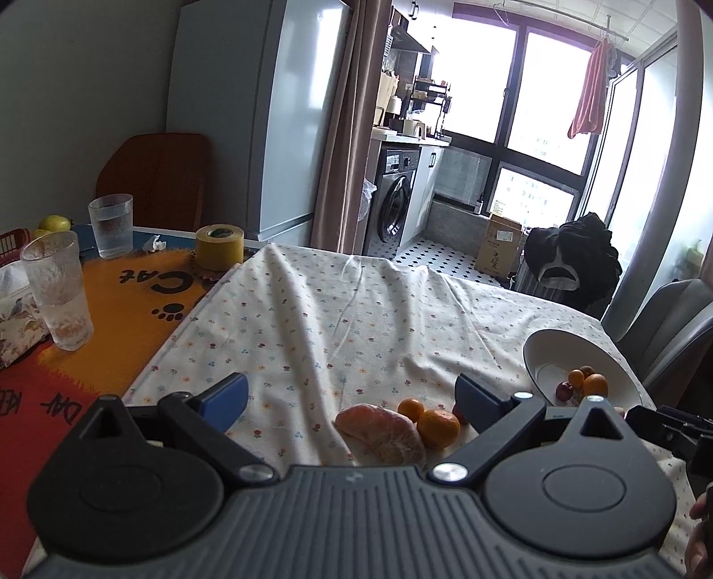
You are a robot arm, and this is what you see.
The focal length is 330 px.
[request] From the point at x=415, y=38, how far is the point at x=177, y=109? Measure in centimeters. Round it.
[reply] 157
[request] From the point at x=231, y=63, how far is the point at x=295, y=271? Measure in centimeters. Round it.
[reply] 79
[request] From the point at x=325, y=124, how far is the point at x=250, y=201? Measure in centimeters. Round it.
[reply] 42
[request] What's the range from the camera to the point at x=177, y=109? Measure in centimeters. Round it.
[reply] 94
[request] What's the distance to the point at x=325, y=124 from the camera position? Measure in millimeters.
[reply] 1088
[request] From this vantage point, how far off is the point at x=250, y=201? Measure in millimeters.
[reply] 971
